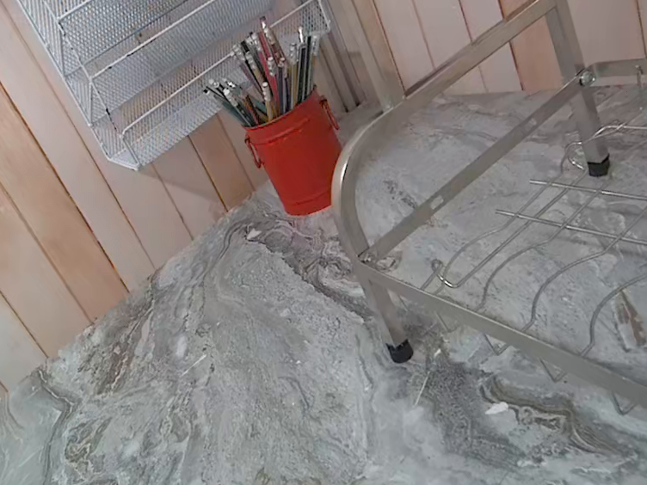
Please determine whether point (493,187) is closer to the camera than point (304,421).
No
Estimate the distance between the camera and point (493,92). Use cm.
76.3
Compare point (60,158) with point (443,293): which one is closer to the camera?
point (443,293)
Say the depth of point (324,127). Use cm.
65.5
So how far is point (304,421) from point (324,127)? Use cm.
33.5
How distant is point (60,158) from point (443,293)? Use cm.
50.8
the depth at point (120,217)? Use cm.
76.3
Roughly how far is point (120,217) from point (493,92) in the actual scene? Use cm.
50.9
